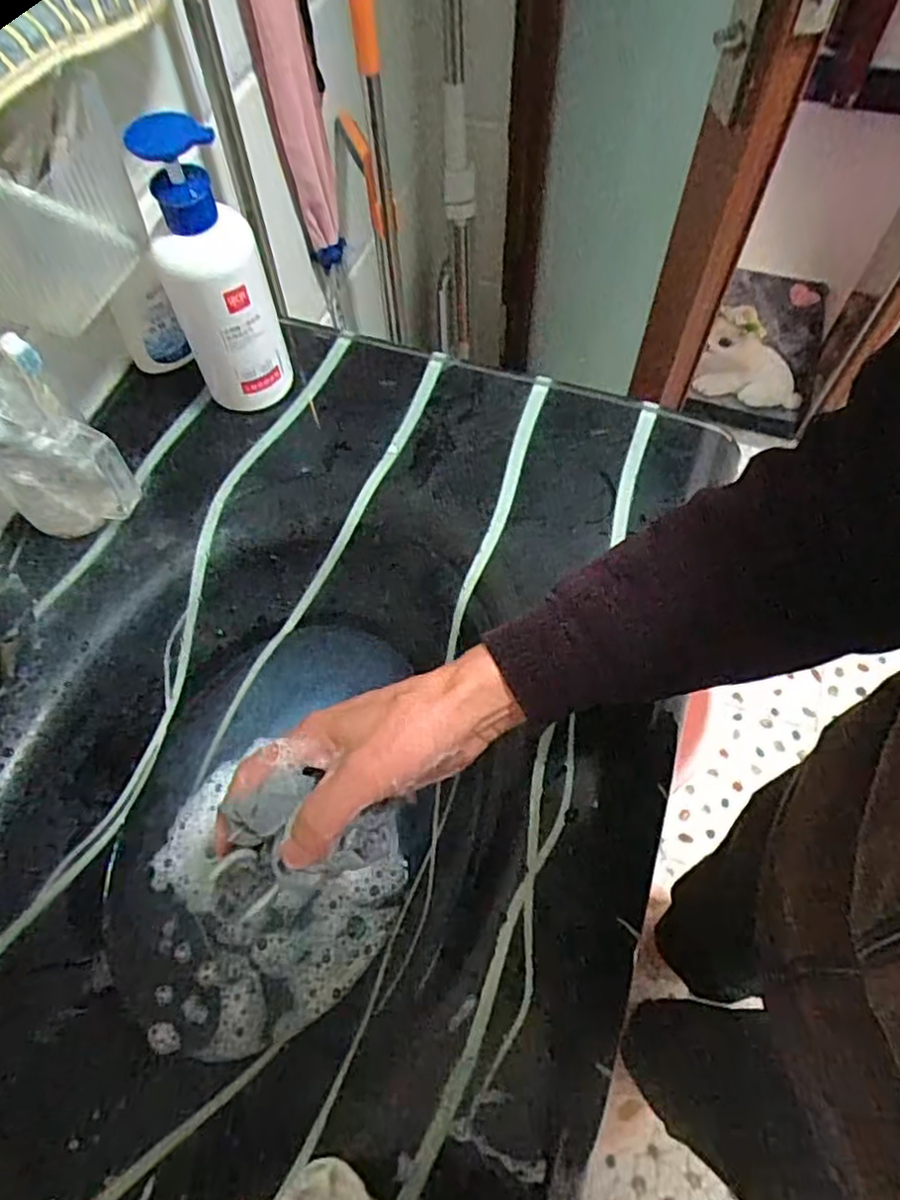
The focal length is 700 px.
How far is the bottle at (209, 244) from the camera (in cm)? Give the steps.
Endpoints: (157, 113), (258, 413)
True size ≈ 22.6 cm
Size in pixels = sqrt((258 - 157)^2 + (413 - 113)^2) = 317 px
Depth = focal length * true size / size in pixels = 700 * 22.6 / 317 = 49.9 cm
